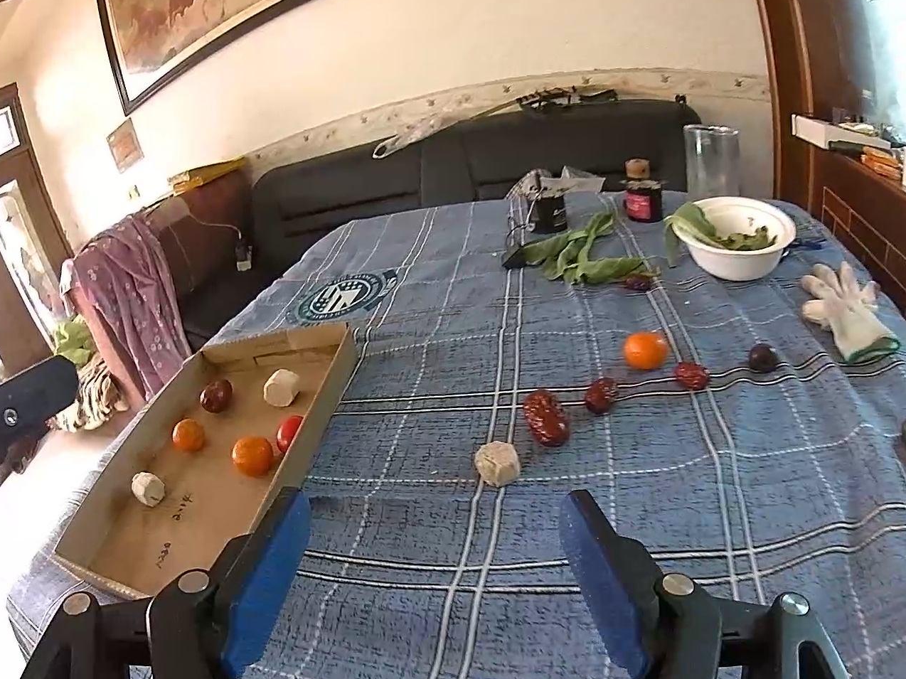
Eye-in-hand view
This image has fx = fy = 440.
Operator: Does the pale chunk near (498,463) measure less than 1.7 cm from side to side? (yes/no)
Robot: No
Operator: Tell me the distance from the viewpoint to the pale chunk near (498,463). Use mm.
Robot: 266 mm
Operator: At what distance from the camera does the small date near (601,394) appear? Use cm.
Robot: 29.5 cm
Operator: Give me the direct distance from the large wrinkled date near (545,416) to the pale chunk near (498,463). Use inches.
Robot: 1.9 in
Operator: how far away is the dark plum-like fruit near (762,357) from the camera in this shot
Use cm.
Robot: 27.5 cm
